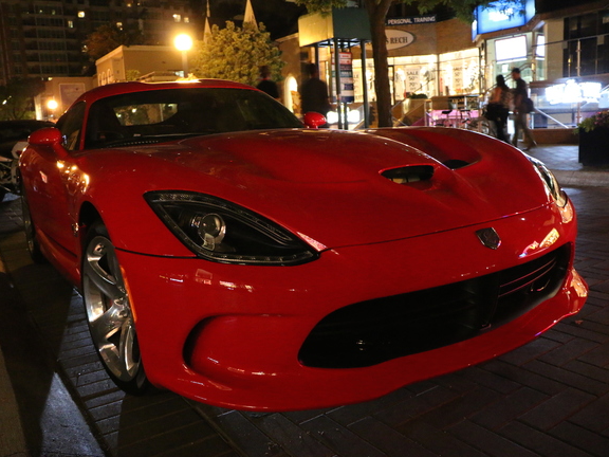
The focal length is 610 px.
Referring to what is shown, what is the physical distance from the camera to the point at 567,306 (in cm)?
260

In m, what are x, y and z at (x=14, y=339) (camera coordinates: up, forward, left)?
(-0.63, 3.50, 1.66)

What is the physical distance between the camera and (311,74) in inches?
386

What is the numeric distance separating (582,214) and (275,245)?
5.33 metres

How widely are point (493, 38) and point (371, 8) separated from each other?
12.3 m

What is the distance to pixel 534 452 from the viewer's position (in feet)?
6.84

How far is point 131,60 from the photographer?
47.0 m

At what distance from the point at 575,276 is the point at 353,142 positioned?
120cm

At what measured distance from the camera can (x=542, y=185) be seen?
2757 millimetres

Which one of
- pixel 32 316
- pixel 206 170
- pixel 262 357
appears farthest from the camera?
pixel 32 316

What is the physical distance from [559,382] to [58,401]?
2173mm

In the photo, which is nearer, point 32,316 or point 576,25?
point 32,316

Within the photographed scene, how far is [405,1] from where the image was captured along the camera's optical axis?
48.2 feet

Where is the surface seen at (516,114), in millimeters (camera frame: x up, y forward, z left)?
(2425, 13157, -4521)

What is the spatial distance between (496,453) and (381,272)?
741 millimetres

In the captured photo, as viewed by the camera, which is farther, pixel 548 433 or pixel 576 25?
pixel 576 25

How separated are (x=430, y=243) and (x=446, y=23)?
2979 cm

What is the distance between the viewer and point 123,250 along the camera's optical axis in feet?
7.41

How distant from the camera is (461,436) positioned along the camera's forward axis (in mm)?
2223

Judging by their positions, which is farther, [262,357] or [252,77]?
[252,77]

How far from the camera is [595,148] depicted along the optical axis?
31.9 feet

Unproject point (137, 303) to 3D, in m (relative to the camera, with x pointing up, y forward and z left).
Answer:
(-0.27, 2.20, 0.60)

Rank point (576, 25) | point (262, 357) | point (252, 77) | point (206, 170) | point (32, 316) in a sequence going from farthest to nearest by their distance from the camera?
point (252, 77) > point (576, 25) > point (32, 316) > point (206, 170) > point (262, 357)
